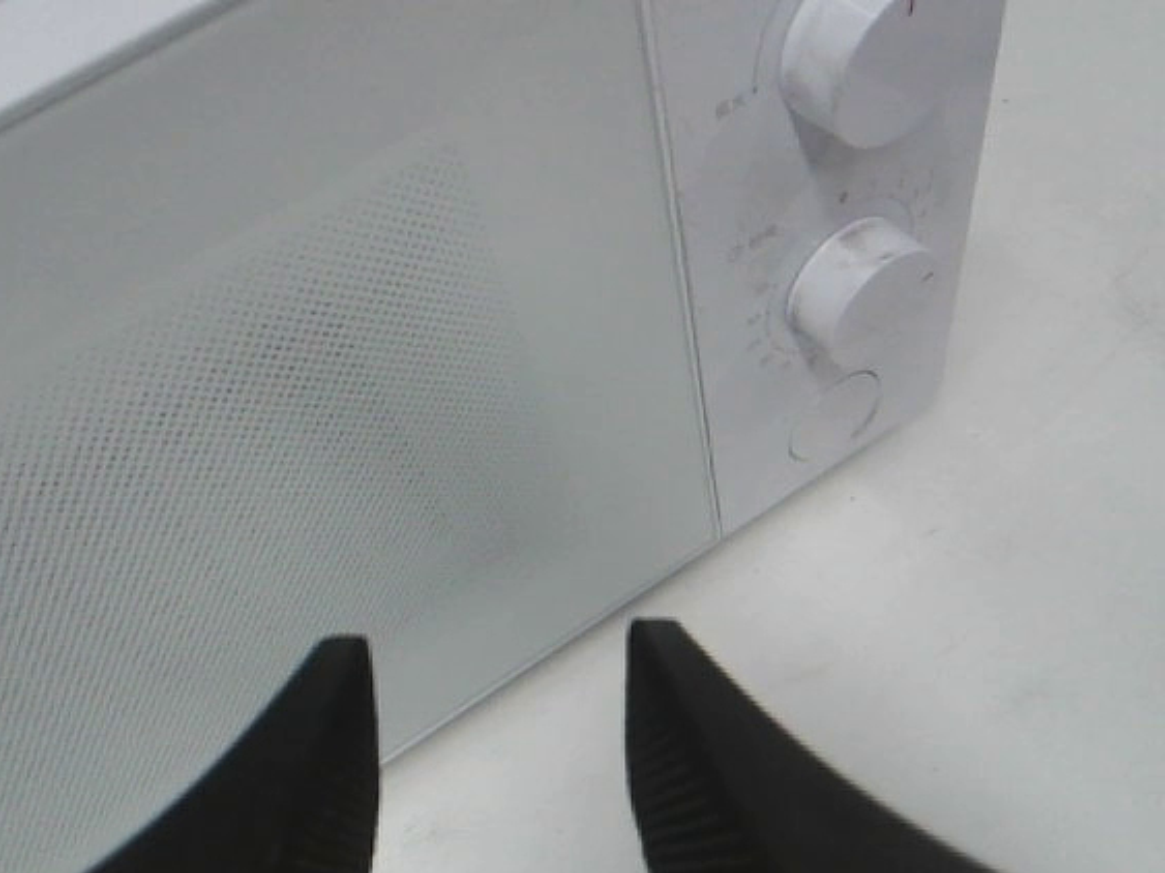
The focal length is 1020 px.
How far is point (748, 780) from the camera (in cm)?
8.3
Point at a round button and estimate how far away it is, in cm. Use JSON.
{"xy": [863, 288], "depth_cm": 26.8}
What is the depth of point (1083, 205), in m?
0.421
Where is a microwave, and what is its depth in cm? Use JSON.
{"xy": [276, 329], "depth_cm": 20.4}
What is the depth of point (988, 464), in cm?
36.3
